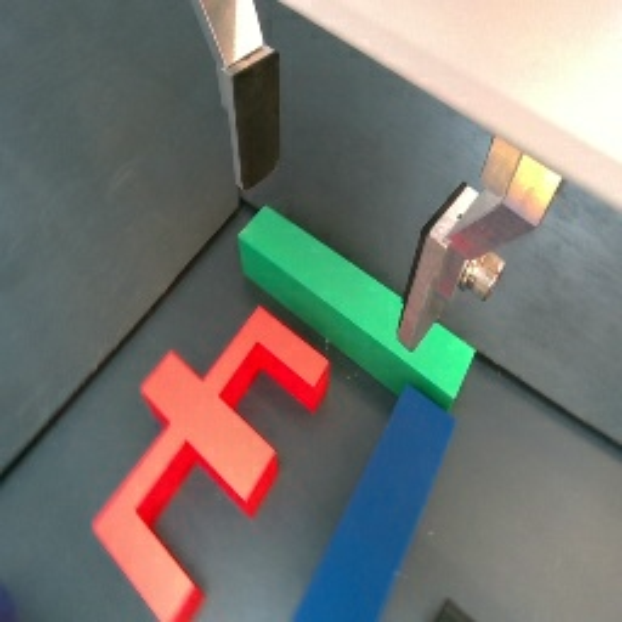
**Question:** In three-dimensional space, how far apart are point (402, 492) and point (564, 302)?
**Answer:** 16.7 centimeters.

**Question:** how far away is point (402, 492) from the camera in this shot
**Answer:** 22.8 centimeters.

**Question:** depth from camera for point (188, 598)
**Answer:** 21.3 centimeters.

